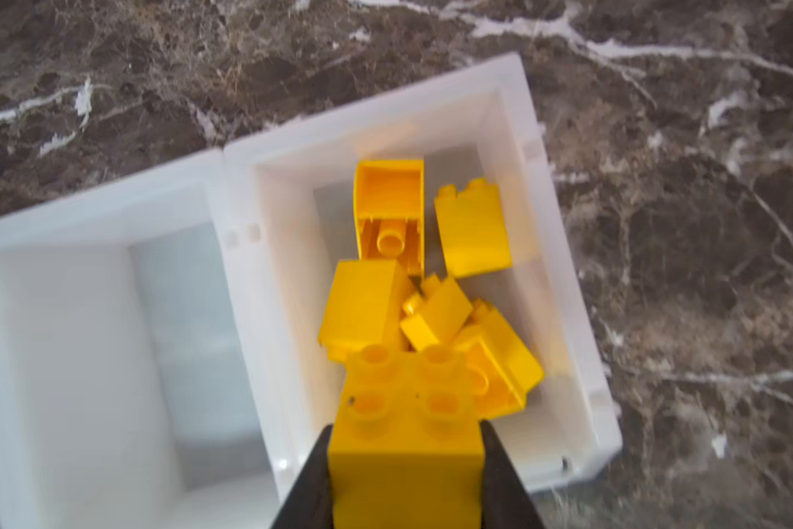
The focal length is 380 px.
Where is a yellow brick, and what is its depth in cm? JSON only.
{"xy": [407, 445], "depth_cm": 7.3}
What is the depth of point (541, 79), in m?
0.22
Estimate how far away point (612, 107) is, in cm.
21.4
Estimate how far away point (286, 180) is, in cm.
17.4
